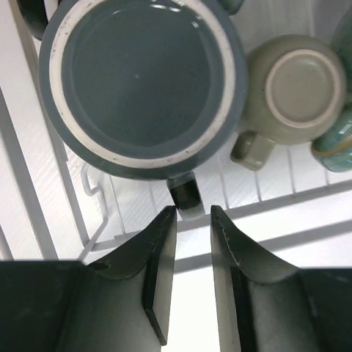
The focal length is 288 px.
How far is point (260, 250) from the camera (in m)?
0.088
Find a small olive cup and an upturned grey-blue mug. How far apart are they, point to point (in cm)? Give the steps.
Small olive cup: at (300, 88), depth ~ 14.6 cm
Upturned grey-blue mug: at (143, 77), depth ~ 11.2 cm
Gap in the image plane ~ 7.5 cm
Depth gap = 14.6 - 11.2 = 3.4 cm
Total distance = sqrt(gap in the image plane**2 + depth gap**2) = sqrt(7.5**2 + 3.4**2) = 8.2 cm
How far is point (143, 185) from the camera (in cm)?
25.0
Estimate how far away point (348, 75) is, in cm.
15.8
